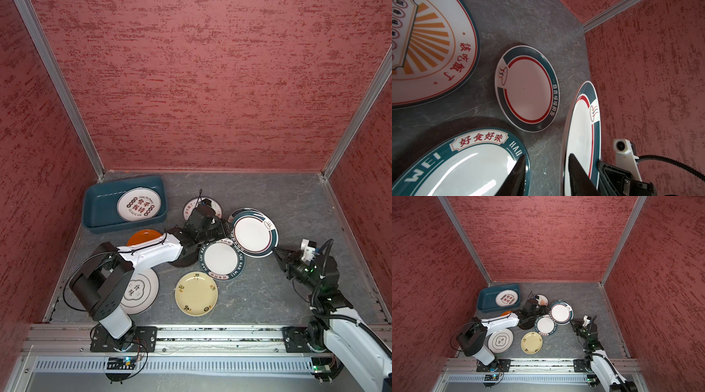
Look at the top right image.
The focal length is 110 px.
Operator: I'd like to know the distance between the sunburst plate at (425, 51) and the matching teal-rimmed plate at (528, 88).
Robot: 16.4 cm
Operator: Is point (620, 112) in excess of 29 cm from the lens? Return a boolean.
Robot: True
Operator: How far back from the lens is point (535, 38)?
Robot: 30.3 cm
Operator: does the sunburst plate at (425, 51) sit further than 9.1 cm away from the lens
Return a boolean.
Robot: True
